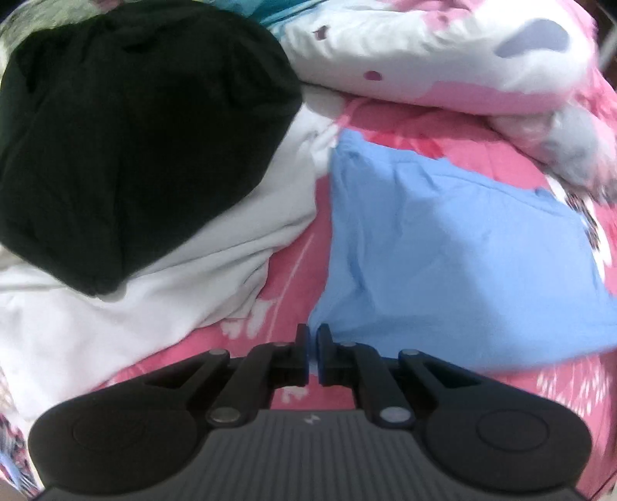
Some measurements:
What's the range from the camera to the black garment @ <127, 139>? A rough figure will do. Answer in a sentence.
The black garment @ <127, 139> has a depth from the camera of 14 cm.
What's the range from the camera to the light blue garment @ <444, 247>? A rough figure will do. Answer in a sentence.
The light blue garment @ <444, 247> has a depth from the camera of 25 cm.
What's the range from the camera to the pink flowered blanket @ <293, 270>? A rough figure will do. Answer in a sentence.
The pink flowered blanket @ <293, 270> has a depth from the camera of 23 cm.
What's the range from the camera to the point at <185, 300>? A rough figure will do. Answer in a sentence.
The point at <185, 300> has a depth from the camera of 19 cm.
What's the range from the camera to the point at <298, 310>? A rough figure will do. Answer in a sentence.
The point at <298, 310> has a depth from the camera of 22 cm.
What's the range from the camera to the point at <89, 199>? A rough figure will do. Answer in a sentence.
The point at <89, 199> has a depth from the camera of 14 cm.
